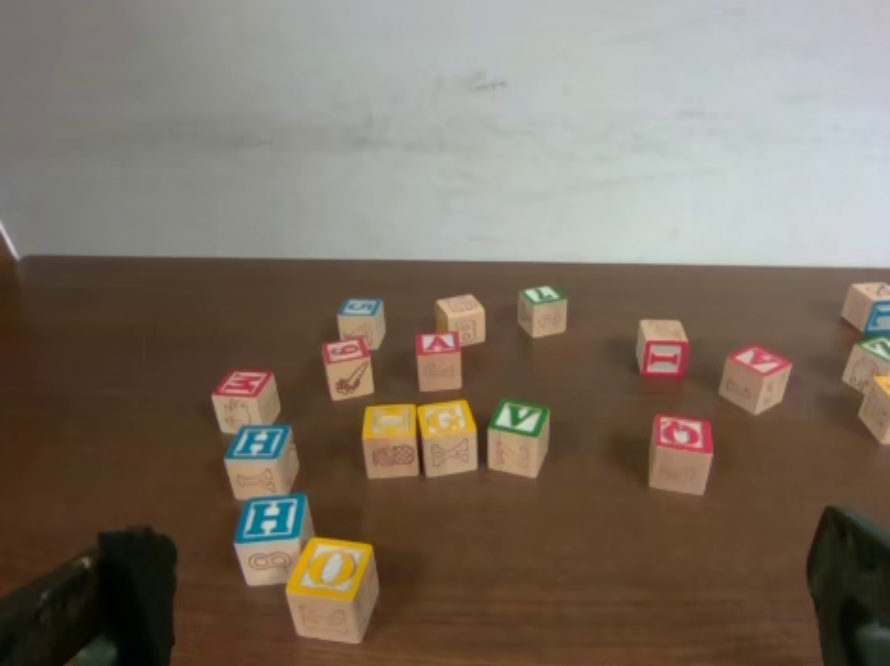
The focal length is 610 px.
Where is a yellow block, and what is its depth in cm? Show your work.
Pixel: (332, 565)
Opposite edges: (296, 564), (363, 573)
Apparent span = √((363 - 296)² + (573 - 564)²) = 68 px
Physical span ≈ 3.0 cm
Distance = focal length · physical span / apparent span = 610 · 3.0 / 68 = 26.9 cm
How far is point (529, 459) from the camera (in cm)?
35.0
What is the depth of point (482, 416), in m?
0.409
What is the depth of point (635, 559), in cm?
30.5
